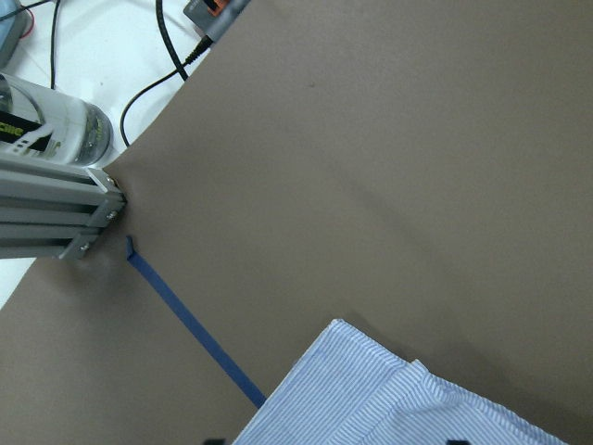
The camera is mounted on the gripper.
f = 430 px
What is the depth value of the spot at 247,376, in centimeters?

31.5cm.

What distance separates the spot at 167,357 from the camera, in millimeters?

333mm, roughly.

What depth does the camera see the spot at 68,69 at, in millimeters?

Roughly 477mm.

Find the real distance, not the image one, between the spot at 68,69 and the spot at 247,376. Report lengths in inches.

It's about 15.5in.

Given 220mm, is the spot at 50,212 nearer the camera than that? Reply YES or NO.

NO

